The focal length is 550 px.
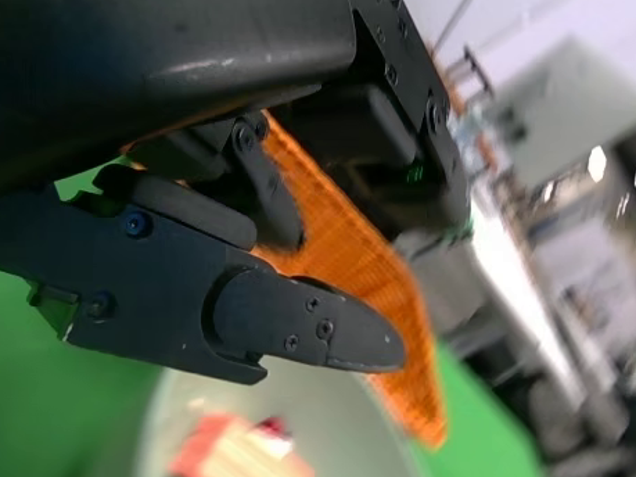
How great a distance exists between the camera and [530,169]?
1299 mm

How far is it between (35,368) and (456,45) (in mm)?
1904

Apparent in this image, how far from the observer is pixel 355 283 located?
520 millimetres

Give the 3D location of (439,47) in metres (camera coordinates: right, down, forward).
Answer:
(0.442, -0.692, 1.913)

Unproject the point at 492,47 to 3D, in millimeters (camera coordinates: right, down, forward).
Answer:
(635, -694, 1901)

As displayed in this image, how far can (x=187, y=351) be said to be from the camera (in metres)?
0.101

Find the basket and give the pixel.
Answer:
[367,289]

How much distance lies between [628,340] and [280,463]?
6042 millimetres

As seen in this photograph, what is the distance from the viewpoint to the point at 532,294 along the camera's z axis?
1554mm

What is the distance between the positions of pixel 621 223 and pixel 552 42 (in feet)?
12.789

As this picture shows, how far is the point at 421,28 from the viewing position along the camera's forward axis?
190.8 cm

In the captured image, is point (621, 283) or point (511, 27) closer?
point (511, 27)

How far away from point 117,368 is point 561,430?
1.806 metres

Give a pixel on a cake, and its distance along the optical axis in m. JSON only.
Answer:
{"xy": [248, 474], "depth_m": 0.288}

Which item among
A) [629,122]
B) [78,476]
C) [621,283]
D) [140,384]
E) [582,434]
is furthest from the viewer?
[621,283]

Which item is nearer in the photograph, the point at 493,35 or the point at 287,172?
the point at 287,172

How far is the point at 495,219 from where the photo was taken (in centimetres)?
164.5

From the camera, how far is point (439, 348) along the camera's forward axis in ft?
2.523

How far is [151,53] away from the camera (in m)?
0.068
